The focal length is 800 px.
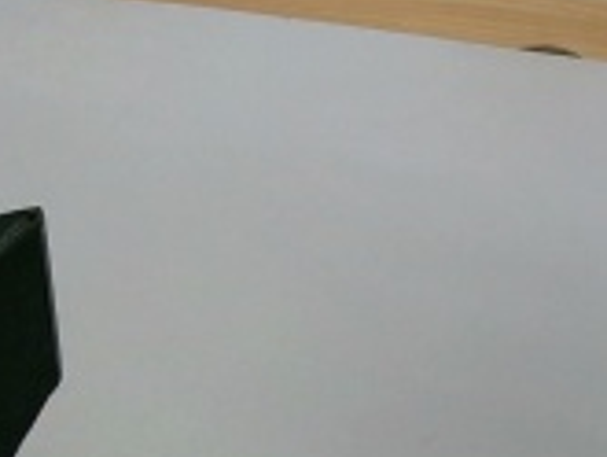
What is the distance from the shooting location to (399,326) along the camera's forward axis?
0.295 meters

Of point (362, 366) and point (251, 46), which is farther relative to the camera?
point (251, 46)

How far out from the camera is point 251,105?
415mm

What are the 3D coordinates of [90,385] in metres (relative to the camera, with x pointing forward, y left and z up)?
(0.305, 0.079, -0.058)

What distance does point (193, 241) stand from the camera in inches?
13.74

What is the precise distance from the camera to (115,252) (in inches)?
13.92

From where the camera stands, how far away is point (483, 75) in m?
0.393

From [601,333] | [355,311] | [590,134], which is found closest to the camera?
[601,333]

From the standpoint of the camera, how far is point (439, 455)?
0.839 ft

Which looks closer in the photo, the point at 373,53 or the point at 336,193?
the point at 336,193

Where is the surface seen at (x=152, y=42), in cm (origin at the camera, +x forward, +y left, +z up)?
(48.2, 9.1, 11.3)

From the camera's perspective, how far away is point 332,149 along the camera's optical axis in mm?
375

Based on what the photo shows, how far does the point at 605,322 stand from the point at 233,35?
28.3cm

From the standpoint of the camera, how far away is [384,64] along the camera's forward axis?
1.367 feet

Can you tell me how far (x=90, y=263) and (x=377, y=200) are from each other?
0.417 ft

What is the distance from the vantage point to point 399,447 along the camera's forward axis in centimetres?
26.0

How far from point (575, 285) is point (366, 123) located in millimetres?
137

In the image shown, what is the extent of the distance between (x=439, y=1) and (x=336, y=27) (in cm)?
8.2

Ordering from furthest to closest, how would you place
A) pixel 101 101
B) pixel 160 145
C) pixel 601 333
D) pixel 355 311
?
pixel 101 101, pixel 160 145, pixel 355 311, pixel 601 333

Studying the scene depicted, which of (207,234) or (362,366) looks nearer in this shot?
(362,366)

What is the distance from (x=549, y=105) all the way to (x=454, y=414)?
17.0 cm

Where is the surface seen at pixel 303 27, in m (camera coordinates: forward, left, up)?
(0.459, 0.000, 0.117)
